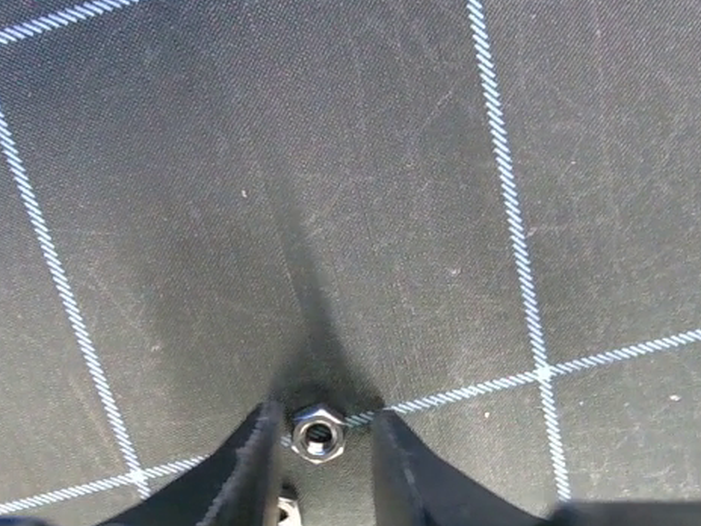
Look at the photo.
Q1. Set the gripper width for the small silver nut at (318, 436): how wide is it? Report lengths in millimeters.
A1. I'd say 13 millimeters.

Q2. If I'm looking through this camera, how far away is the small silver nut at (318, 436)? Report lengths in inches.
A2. Estimated at 6.0 inches.

